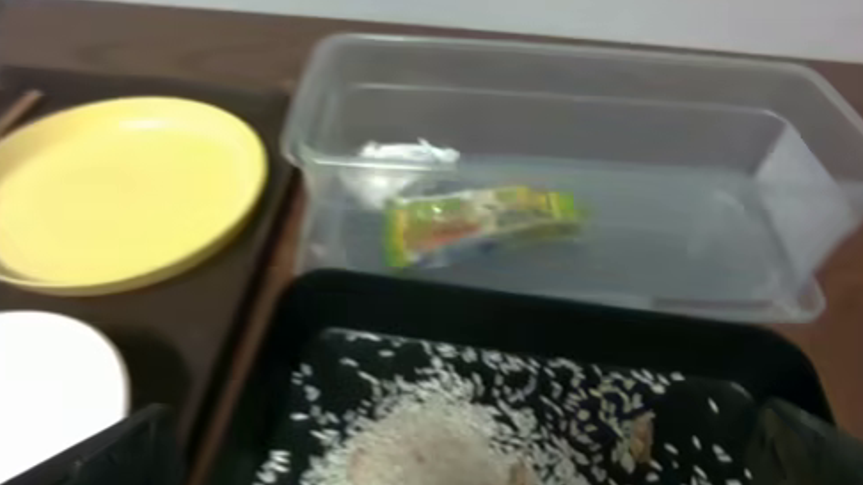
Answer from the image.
<question>How far does the hand need to go straight ahead to be even with the white bowl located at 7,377? In inches, please.</question>
<answer>5.2 inches.</answer>
<question>What side-to-side motion aligns the claw with the white bowl? In inches, please.</question>
<answer>7.9 inches left.</answer>
<question>How far must you still advance to be level with the black tray located at 595,334? In inches, please.</question>
<answer>7.3 inches.</answer>
<question>Would you say the black tray located at 595,334 is left or right of the gripper?</question>
<answer>Right.</answer>
